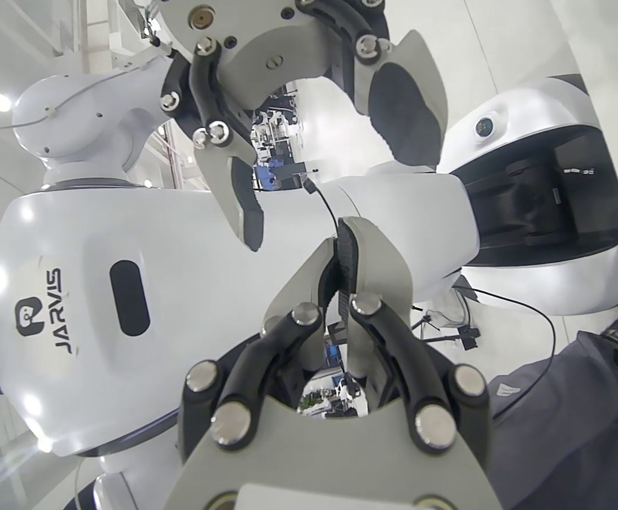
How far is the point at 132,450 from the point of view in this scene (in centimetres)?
31.2

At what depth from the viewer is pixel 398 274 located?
99 millimetres

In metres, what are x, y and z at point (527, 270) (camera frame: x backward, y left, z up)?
(-0.606, -0.514, -0.037)

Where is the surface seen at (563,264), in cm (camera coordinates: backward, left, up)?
(-51.4, -51.7, -2.1)

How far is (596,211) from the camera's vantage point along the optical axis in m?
0.491

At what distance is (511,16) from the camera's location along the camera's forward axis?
870mm

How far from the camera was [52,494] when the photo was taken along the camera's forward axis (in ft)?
9.642

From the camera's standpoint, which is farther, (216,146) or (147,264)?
(147,264)

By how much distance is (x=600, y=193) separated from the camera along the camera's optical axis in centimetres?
47.5

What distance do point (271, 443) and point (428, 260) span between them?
0.367 metres

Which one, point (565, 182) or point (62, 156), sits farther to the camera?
point (565, 182)

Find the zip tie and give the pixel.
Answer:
(329, 206)

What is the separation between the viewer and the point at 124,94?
1.058 ft

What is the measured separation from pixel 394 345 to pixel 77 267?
289 millimetres

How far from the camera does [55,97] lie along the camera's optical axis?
0.303 metres

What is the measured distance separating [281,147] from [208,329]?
14.082ft

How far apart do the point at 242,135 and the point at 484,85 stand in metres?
1.386

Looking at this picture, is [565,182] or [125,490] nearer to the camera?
[125,490]
